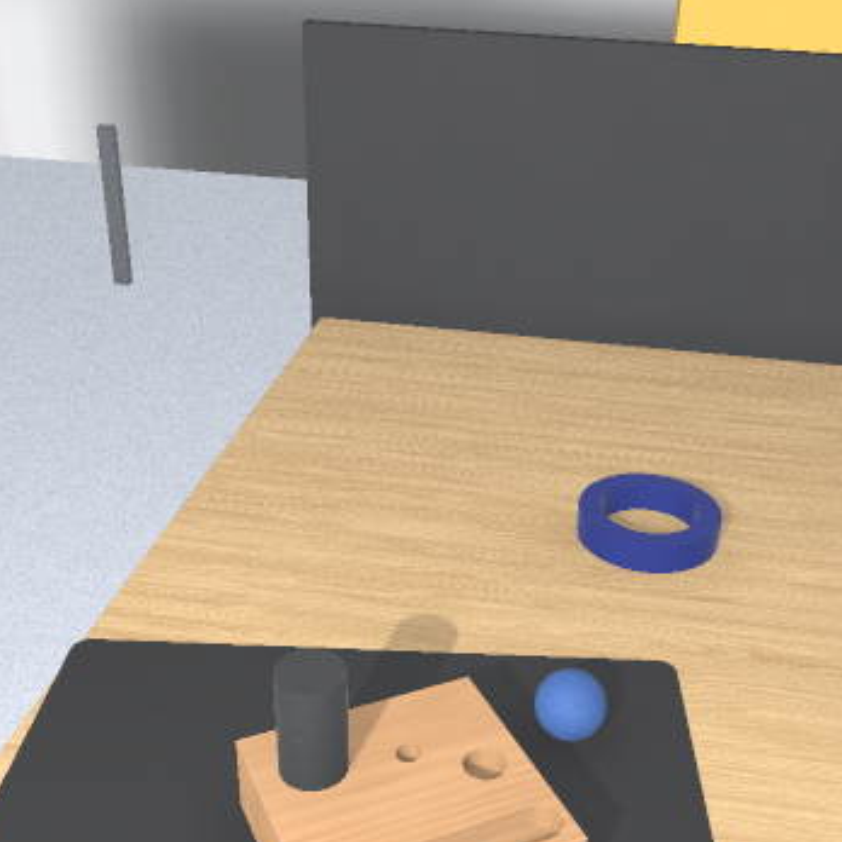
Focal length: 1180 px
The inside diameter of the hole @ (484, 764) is 2.4 centimeters.
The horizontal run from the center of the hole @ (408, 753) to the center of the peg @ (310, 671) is 5.0 centimeters.
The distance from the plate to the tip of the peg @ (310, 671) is 6.2 centimeters.
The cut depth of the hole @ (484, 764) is 1.3 centimeters.
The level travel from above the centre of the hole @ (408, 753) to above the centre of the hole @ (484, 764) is 4.1 centimeters.
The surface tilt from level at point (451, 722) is 0 degrees.
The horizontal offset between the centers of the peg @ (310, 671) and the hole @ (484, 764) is 9.0 centimeters.
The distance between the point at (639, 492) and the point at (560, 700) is 29.9 centimeters.
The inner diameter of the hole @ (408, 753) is 1.4 centimeters.
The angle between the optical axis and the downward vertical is 64 degrees.
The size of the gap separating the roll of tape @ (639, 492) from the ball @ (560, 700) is 17.1 centimeters.
